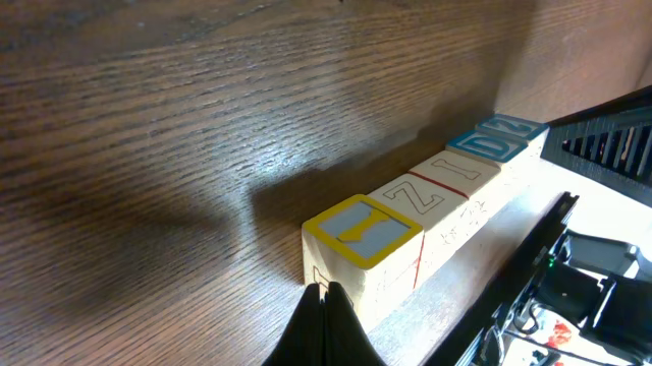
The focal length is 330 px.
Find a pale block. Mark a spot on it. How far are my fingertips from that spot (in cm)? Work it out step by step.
Where the fingertips would meet: pixel (324, 300), depth ~ 9.5 cm
Pale block: pixel (363, 240), depth ~ 9.8 cm
Ahead = object depth - fingertip depth = 9.8 - 9.5 = 0.3 cm
Right of the fingertips ~ 1.1 cm
Down from the fingertips ~ -1.7 cm
Distance = sqrt(ahead**2 + right**2 + down**2) = sqrt(0.3**2 + 1.1**2 + (-1.7)**2) = 2.0 cm
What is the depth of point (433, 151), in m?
0.151
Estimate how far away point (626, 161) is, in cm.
16.8
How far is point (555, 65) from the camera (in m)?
0.231
